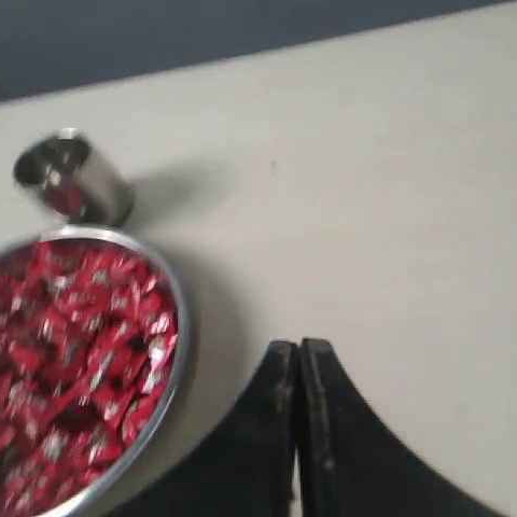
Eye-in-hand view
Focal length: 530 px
How far to go forward till I'm level with the bowl seen at (89, 494) (cm)? Answer in a sentence.
I'd say 12.9 cm.
Where do I need to move, side to side and up and down, to be pointing at the bowl seen at (89, 494) (cm)? Answer in a sentence.
Go 11.6 cm to the left and 16.7 cm down.
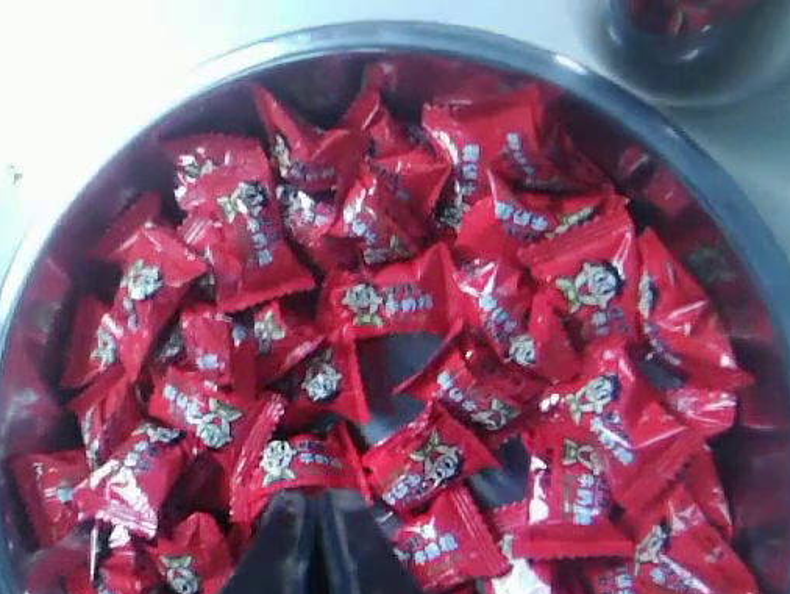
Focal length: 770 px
How far to go forward till I'm level with the bowl seen at (768, 457) (cm)? Answer in a sentence.
I'd say 6.0 cm.
